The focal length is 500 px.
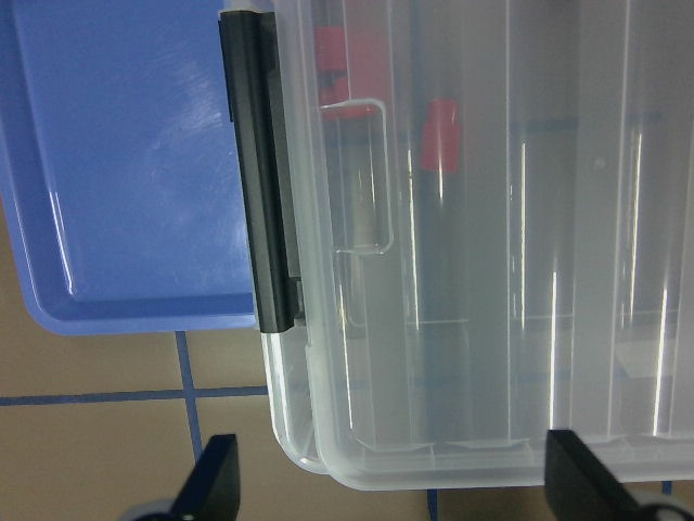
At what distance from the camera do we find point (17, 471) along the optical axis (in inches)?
20.88

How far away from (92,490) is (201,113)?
0.410m

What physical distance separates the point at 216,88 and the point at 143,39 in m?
0.071

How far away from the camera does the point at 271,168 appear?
0.892 feet

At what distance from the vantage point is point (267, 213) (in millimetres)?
276

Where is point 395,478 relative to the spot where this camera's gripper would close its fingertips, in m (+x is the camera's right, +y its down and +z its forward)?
(0.015, 0.071, 0.140)

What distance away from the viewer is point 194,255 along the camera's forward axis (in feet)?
1.518

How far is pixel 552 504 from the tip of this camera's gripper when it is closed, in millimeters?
50

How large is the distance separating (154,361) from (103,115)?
233 millimetres

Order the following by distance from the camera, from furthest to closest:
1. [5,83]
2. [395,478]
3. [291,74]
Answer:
[5,83] → [395,478] → [291,74]

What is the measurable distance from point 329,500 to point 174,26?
473mm

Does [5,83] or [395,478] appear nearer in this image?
[395,478]

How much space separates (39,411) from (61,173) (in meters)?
0.248

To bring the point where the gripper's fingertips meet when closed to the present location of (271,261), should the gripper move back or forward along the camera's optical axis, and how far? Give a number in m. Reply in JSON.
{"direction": "forward", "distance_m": 0.122}

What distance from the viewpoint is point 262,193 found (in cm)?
27.3

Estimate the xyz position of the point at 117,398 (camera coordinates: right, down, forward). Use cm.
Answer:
(-23.3, 13.7, 50.5)

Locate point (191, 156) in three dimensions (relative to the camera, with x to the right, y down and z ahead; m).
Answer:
(-0.139, -0.093, 0.442)

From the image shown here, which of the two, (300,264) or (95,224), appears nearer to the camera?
(300,264)

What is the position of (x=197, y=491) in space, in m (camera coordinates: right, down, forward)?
(-0.035, 0.052, 0.115)

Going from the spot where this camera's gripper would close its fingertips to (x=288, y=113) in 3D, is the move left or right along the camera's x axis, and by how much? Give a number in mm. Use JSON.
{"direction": "left", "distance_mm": 45}

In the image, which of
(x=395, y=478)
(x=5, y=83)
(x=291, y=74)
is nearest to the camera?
(x=291, y=74)

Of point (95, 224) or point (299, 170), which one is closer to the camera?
point (299, 170)

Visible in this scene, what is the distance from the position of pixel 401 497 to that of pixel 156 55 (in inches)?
18.89

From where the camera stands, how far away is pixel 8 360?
0.499 m

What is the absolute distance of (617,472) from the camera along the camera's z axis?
1.012 feet

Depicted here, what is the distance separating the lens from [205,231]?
0.457 metres

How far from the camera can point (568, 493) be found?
12.9 centimetres
